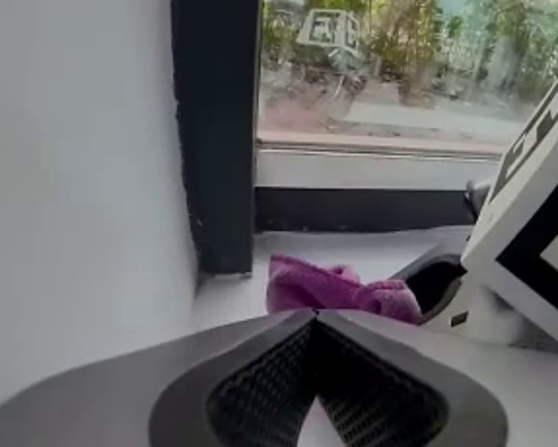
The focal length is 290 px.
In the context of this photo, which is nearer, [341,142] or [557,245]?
[557,245]

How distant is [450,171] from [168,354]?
31.8 centimetres

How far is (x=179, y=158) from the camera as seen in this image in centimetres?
17.1

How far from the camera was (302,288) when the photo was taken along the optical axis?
0.163 m

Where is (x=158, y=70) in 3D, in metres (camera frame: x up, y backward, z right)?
(0.070, -0.124, -0.059)

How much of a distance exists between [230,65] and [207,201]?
3.53 inches

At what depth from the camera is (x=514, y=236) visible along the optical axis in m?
0.063

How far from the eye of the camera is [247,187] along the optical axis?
18.8cm

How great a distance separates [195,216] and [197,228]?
11 millimetres

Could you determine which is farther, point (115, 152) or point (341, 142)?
point (341, 142)

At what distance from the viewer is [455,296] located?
0.398 feet

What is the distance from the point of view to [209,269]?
23.6cm

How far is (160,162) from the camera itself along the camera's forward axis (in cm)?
14.5

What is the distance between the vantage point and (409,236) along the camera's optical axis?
0.288 metres

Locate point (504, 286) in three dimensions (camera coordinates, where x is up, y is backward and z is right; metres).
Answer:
(-0.020, -0.069, 0.062)

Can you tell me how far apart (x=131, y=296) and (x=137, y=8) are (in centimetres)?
11.9

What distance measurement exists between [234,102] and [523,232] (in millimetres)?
143

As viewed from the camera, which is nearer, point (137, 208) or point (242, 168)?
point (137, 208)

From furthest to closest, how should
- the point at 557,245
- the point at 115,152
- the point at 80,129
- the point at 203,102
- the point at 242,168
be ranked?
1. the point at 242,168
2. the point at 203,102
3. the point at 115,152
4. the point at 80,129
5. the point at 557,245

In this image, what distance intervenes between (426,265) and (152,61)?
7.32 inches

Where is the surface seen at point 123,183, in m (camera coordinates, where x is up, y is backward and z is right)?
(0.014, -0.112, -0.063)

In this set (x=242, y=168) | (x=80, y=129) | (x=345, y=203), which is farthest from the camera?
(x=345, y=203)

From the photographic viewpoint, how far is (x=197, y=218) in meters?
0.202
